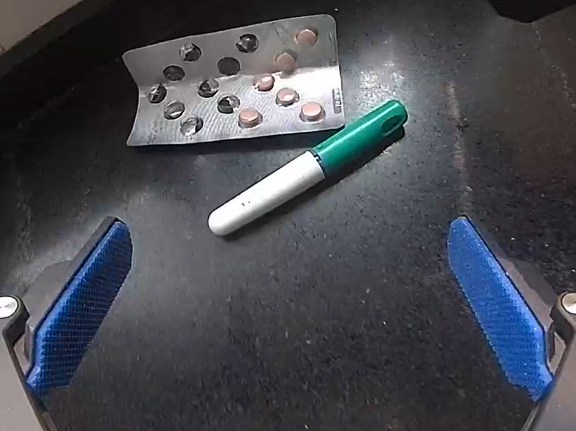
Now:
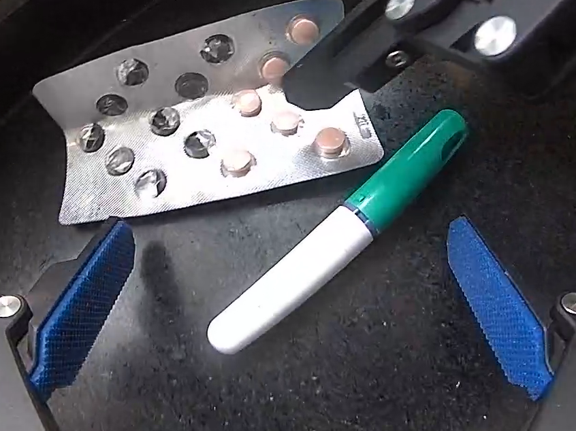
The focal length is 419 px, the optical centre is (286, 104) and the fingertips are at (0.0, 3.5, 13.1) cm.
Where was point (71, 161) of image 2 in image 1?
[140, 107]
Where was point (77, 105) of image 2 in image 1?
[150, 70]
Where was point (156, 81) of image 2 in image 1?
[205, 60]
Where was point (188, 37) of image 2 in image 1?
[231, 33]
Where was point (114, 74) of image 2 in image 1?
[177, 52]
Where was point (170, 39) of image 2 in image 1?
[219, 33]
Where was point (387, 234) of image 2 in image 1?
[337, 179]
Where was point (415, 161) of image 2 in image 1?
[363, 129]
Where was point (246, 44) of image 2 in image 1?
[267, 42]
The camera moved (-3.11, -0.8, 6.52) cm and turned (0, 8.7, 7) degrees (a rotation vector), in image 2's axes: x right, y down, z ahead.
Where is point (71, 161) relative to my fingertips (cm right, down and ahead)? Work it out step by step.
Match in image 1: (140, 107)
Lens distortion: too large to triangulate
Depth by eye ≈ 13.8 cm
Right of the camera ≈ -7.9 cm
Down from the camera ≈ 2.1 cm
Offset = (right, down, depth) - fingertips = (-7.9, 2.1, 13.8) - (0.0, 3.5, 13.1) = (-7.9, -1.4, 0.7) cm
Would the fingertips close on that exact spot? no
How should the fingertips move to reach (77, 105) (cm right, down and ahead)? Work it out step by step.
Match in image 1: (150, 70)
Lens distortion: too large to triangulate
Depth by eye ≈ 13.6 cm
Right of the camera ≈ -7.4 cm
Down from the camera ≈ 0.0 cm
Offset = (right, down, depth) - fingertips = (-7.4, 0.0, 13.6) - (0.0, 3.5, 13.1) = (-7.4, -3.5, 0.5) cm
Would the fingertips close on that exact spot? no
